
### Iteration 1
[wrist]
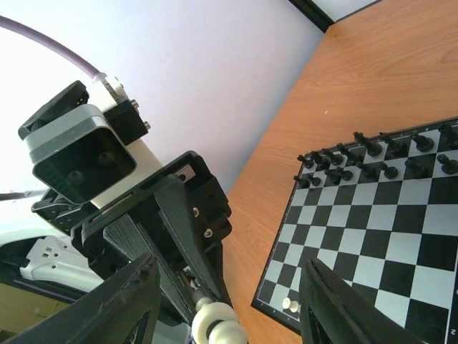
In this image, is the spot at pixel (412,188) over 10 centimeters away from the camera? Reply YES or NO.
YES
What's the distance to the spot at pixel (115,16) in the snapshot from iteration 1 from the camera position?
67.2 centimeters
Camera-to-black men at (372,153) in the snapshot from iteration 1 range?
37.6 centimeters

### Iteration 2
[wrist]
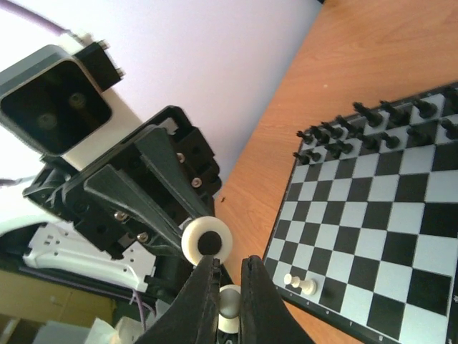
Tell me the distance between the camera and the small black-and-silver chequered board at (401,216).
28.1 centimeters
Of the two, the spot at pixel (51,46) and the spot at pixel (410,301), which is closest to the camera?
the spot at pixel (51,46)
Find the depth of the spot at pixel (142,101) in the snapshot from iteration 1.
72.3 centimeters

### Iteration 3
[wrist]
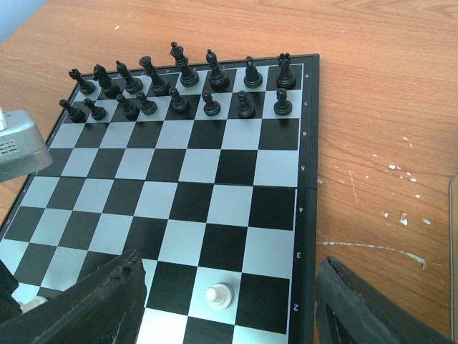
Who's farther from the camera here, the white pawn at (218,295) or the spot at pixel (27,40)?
the spot at pixel (27,40)
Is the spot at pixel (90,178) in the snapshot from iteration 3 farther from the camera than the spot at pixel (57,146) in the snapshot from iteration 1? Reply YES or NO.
YES
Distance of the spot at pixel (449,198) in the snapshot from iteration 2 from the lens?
25.0 centimeters
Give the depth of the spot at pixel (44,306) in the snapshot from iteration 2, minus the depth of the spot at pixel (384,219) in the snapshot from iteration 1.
232.6 centimeters
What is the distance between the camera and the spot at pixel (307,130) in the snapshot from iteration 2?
50.6 centimeters
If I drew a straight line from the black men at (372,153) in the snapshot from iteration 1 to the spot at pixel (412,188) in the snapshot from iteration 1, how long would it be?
8.1 centimeters
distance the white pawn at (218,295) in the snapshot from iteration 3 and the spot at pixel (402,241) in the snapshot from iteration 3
12.7 centimeters
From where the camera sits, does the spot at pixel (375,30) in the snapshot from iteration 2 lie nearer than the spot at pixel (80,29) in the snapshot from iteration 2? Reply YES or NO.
YES
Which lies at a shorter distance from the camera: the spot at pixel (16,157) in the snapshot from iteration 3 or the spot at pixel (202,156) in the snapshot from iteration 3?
the spot at pixel (16,157) in the snapshot from iteration 3
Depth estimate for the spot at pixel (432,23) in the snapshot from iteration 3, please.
26.6 centimeters
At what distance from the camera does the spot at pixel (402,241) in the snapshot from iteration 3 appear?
18.6 centimeters
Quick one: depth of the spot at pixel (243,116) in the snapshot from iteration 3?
24.5 centimeters
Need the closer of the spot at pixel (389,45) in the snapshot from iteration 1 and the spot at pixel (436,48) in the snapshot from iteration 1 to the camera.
the spot at pixel (436,48) in the snapshot from iteration 1
